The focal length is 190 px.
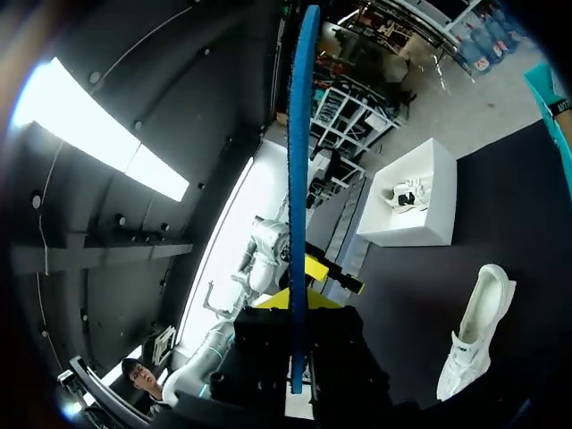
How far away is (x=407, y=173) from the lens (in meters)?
0.63

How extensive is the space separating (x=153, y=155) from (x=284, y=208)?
2.97m

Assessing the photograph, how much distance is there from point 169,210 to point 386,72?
5.92 metres

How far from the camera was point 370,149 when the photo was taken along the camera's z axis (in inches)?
147.15

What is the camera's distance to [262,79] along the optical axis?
297.8cm

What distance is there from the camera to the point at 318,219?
87.69 inches

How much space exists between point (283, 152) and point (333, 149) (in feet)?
5.68

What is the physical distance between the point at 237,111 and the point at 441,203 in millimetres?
4962

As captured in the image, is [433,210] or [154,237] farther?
[154,237]

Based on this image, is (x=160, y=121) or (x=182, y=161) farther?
(x=182, y=161)

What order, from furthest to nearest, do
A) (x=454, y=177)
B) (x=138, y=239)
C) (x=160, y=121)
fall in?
(x=138, y=239) > (x=160, y=121) > (x=454, y=177)

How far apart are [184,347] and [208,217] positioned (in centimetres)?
405.0

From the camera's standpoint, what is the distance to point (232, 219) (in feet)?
15.10

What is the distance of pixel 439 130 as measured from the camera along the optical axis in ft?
5.17

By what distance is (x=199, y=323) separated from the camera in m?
4.12

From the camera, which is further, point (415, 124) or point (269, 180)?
point (269, 180)

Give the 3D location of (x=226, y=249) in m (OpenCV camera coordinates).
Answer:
(-1.855, 0.760, 4.492)

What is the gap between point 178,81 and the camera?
1722 mm

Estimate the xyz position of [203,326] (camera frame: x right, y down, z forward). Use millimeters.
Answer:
(-2674, 2969, 4110)

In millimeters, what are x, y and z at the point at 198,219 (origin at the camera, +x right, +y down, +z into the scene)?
(-2589, -14, 4348)

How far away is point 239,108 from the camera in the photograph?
3.99m

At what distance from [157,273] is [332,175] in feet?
15.00

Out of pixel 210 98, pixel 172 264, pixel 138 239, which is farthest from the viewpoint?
pixel 172 264
